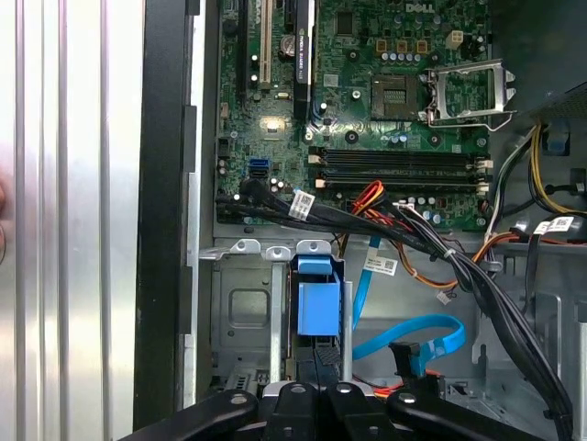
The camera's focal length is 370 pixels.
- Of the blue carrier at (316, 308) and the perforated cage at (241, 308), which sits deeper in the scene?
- The perforated cage
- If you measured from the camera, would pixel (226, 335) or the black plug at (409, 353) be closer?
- The black plug at (409, 353)
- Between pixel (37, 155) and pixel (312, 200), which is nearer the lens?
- Pixel (312, 200)
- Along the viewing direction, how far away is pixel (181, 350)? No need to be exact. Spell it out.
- Seven inches
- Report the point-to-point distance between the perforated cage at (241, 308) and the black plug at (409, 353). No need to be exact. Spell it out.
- Eight inches
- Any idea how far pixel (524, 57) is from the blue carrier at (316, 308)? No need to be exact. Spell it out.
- Eleven inches
